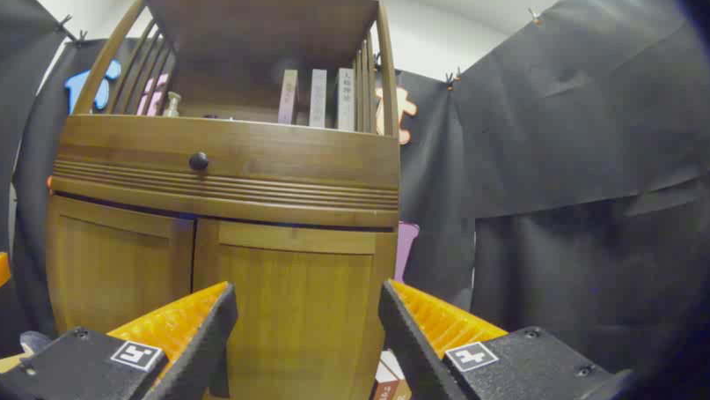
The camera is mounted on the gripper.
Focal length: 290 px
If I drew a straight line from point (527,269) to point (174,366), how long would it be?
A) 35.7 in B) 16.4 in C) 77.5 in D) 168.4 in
A)
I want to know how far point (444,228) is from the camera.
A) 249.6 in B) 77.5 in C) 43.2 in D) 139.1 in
C)
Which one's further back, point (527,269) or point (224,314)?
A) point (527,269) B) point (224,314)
A)
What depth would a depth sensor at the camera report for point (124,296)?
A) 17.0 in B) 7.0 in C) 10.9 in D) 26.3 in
C)
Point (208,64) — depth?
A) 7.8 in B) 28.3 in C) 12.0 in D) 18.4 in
B)
